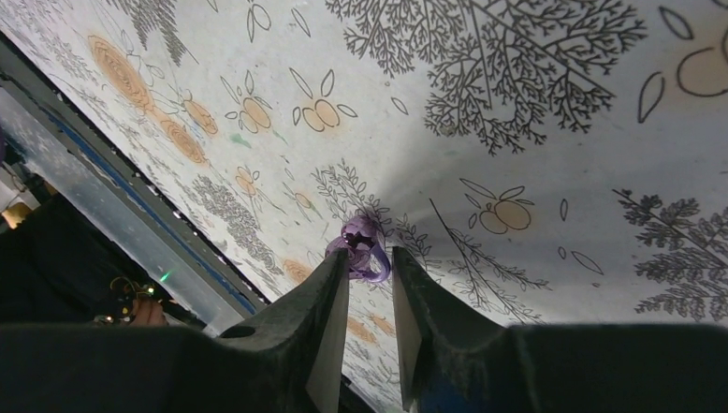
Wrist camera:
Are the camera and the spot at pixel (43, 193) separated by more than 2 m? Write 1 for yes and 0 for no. 0
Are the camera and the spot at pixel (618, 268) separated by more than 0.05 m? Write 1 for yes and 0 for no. 1
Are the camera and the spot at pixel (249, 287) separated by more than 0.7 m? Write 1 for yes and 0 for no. 0
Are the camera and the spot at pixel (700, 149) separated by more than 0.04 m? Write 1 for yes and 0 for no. 1
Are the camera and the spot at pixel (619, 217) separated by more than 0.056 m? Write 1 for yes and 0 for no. 1
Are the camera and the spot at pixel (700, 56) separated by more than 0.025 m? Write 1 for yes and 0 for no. 1
